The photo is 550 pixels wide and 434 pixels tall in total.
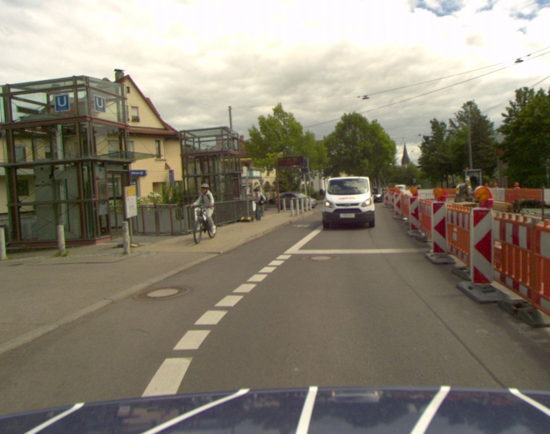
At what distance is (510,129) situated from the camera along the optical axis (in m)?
39.9

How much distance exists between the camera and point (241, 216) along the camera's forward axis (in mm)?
18316

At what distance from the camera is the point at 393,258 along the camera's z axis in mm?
8850

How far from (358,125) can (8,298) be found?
44.0 meters

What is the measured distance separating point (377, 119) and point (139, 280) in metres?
43.9

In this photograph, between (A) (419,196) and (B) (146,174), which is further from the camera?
(A) (419,196)

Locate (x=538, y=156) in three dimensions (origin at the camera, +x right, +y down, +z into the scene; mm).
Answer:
(28238, -6369, 38730)

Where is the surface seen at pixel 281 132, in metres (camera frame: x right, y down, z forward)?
(0.96, -10.40, 47.44)

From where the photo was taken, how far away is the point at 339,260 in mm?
8971

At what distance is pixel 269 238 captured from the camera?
1342cm

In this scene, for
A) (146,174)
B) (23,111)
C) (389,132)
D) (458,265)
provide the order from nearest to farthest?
(458,265)
(23,111)
(146,174)
(389,132)

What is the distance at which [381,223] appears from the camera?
1667 cm

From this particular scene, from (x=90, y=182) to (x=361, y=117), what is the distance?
39.7 meters

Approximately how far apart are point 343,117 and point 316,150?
8.84 meters

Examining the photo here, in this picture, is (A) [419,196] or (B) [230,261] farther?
(A) [419,196]

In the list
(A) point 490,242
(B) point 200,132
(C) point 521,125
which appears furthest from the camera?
(C) point 521,125

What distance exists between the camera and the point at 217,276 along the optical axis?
7864mm

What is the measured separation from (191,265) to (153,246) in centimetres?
336

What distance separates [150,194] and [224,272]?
91.6 feet

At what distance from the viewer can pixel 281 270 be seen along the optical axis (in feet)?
26.8

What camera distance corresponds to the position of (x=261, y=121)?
43008mm

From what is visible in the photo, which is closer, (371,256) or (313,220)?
(371,256)

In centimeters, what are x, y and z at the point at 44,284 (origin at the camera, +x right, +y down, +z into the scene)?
(-428, 125, 794)
